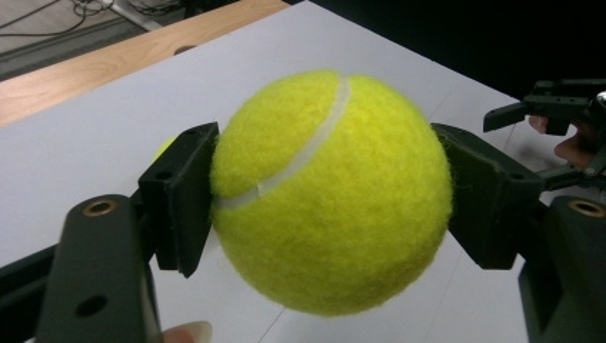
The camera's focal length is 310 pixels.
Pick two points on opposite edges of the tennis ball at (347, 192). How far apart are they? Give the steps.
Physical size ≈ 6.6 cm
Edge pixels: (213, 192), (450, 192)
Size in the image = 450 - 213 = 237 px
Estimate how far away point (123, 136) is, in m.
0.30
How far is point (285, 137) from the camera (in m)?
0.07
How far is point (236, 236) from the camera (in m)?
0.08
